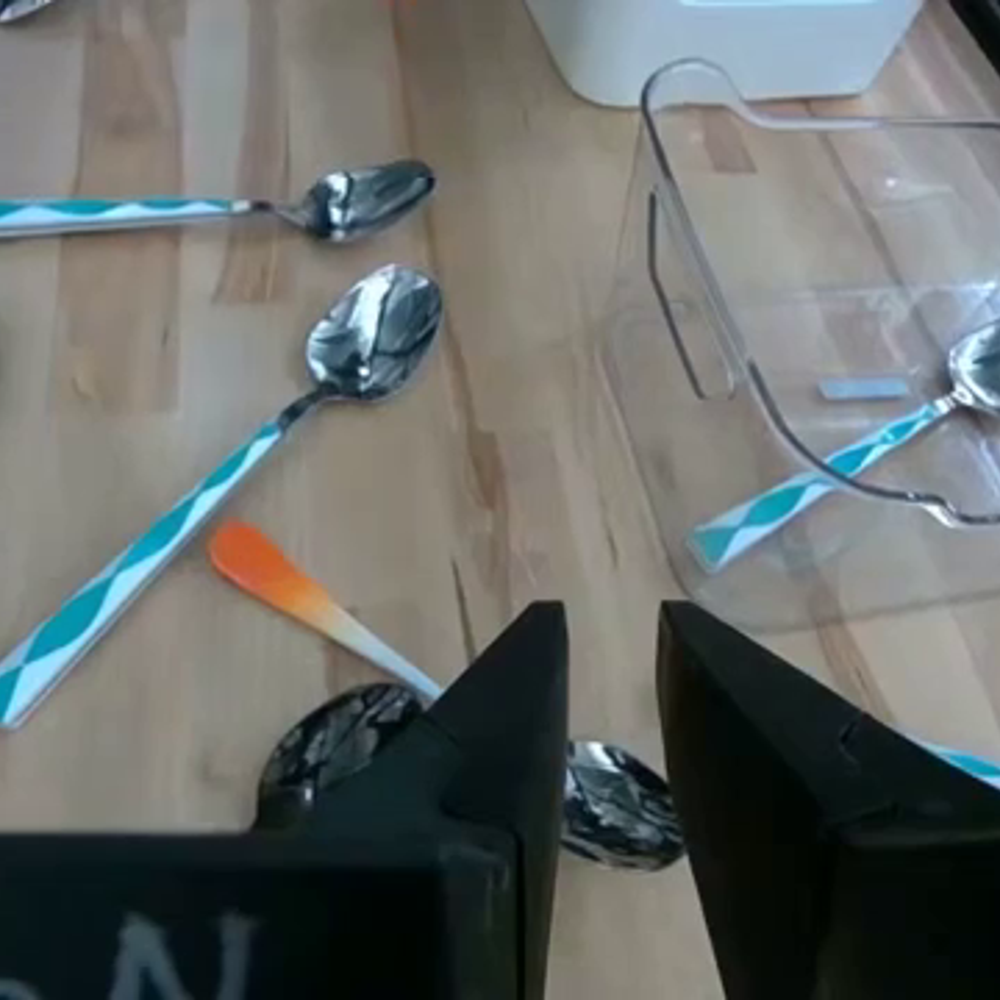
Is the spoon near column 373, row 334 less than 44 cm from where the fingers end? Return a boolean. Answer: True
